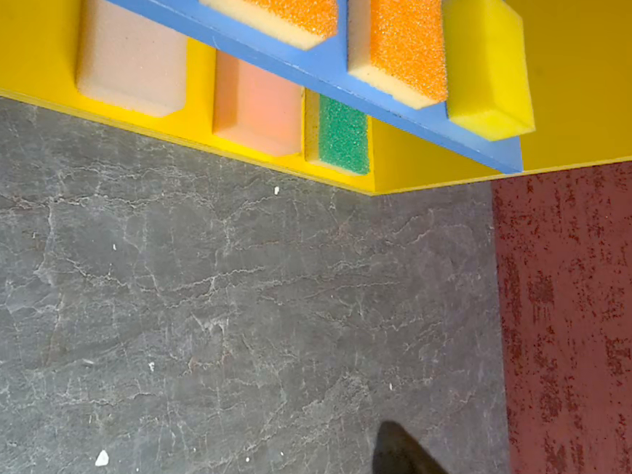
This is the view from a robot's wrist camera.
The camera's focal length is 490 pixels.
**what is distance of the spot at x=306, y=371 to the camera
Use centimetres.**
45.5

**Quick one: depth of the spot at x=521, y=440, in centimetres?**
81.7

**For this image, determine the depth of the spot at x=238, y=30. Use centimetres.**
21.1

**Is it the spot at x=141, y=38 or the spot at x=556, y=381 that's farther from the camera?**
spot at x=556, y=381

**From the camera, how far is the spot at x=484, y=43, in centimetres?**
35.4

**distance from camera to the spot at x=323, y=289, in centimetres?**
48.2

**How far from the spot at x=323, y=289 is the spot at x=306, y=371, in centimetres?**
7.1

**distance from the spot at x=521, y=440 to the spot at x=484, y=43, in centimetres?**
61.5

